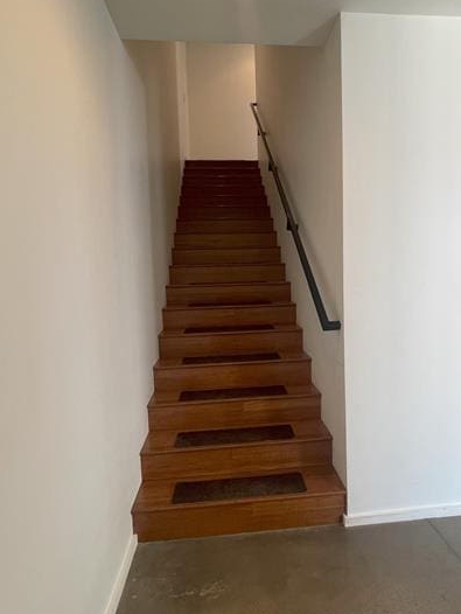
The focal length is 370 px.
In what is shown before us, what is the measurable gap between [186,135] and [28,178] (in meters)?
4.52

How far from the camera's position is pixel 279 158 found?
3467 millimetres

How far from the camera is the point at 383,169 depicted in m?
1.69

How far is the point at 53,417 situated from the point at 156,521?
1070mm

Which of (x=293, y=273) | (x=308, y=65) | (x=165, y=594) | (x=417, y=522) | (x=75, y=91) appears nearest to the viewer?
(x=75, y=91)

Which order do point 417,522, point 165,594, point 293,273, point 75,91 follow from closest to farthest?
point 75,91 < point 165,594 < point 417,522 < point 293,273

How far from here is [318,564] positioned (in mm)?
1615

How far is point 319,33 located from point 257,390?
2023mm

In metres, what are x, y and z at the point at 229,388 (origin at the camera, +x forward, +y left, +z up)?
(2.45, -0.01, -0.53)

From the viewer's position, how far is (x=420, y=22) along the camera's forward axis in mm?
1645

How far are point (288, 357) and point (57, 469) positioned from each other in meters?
1.67

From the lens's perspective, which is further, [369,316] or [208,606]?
[369,316]

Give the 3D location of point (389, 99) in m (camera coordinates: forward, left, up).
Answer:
(1.67, -0.75, 0.97)

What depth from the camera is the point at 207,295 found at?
10.5ft

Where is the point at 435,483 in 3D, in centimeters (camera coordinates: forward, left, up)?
(185, -107, -92)

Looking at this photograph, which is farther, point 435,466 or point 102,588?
point 435,466

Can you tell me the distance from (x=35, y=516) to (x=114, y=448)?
0.65 meters

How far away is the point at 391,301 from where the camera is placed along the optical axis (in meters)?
1.75

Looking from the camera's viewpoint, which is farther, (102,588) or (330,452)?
(330,452)

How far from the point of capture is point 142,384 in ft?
7.06

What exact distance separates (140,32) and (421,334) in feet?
6.66

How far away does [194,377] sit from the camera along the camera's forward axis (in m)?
2.45

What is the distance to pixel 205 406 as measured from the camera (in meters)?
2.23
